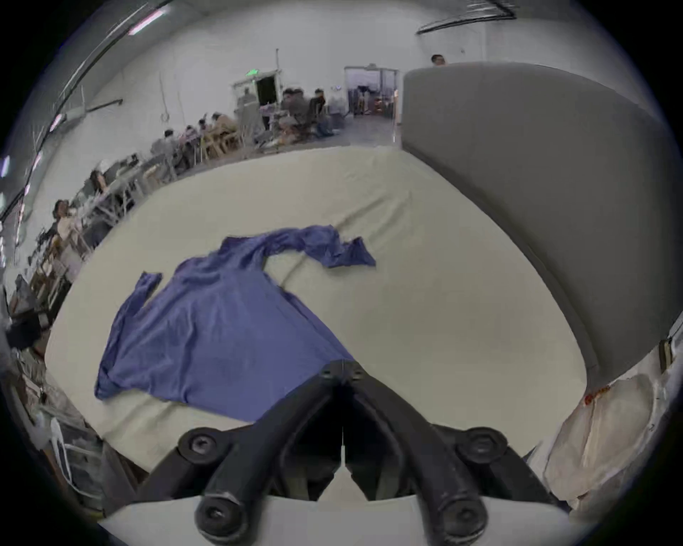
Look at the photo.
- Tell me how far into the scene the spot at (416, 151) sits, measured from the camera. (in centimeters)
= 90.0
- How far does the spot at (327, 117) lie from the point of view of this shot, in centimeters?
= 442.6
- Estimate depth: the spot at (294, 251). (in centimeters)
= 42.3
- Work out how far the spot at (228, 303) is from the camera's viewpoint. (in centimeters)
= 32.8
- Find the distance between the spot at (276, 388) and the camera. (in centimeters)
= 23.5
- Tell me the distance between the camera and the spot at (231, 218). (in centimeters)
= 54.9
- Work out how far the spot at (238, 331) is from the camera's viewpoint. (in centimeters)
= 29.3
